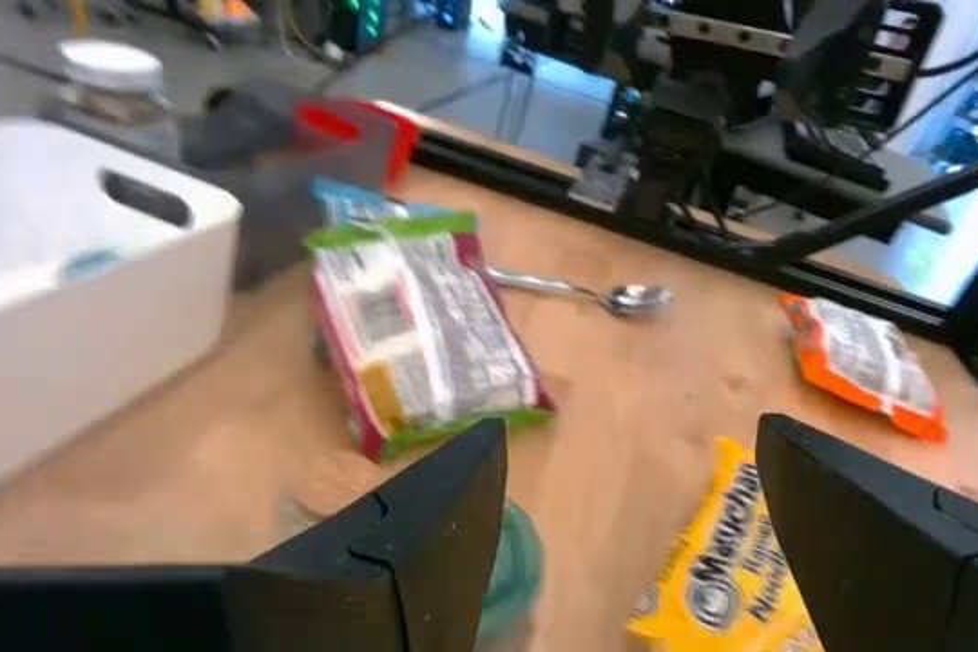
Q1. In tool terms, how much left/right and up/down until the tool tip points at the yellow ramen packet at [723, 604]? [mm]
A1. Go 49 millimeters to the right and 126 millimeters down.

Q2. The white bin at [95, 334] is on the left or the right of the end effector?
A2. It's left for the white bin at [95, 334].

Q3. if the hand moves 300 millimeters straight ahead, does it still fall short of the white bin at [95, 334]
Reply YES or NO.
A3. NO

Q4. How far forward is the yellow ramen packet at [723, 604], measured from the fingertips along where the gripper points? [mm]
A4. The yellow ramen packet at [723, 604]: 86 millimeters.

